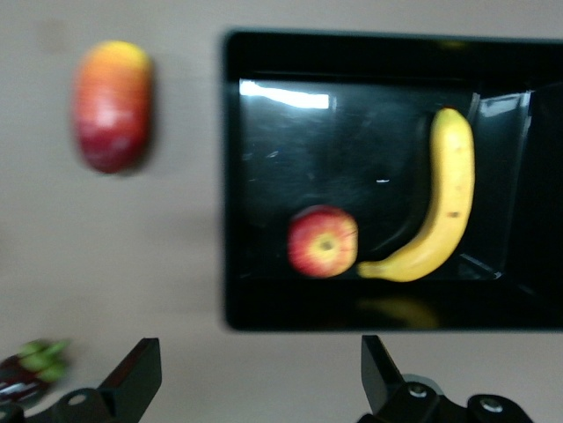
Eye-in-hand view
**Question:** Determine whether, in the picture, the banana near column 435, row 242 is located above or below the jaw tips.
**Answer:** Above.

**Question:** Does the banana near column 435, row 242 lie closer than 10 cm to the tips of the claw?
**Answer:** No.

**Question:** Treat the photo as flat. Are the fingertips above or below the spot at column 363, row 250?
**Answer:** Below.

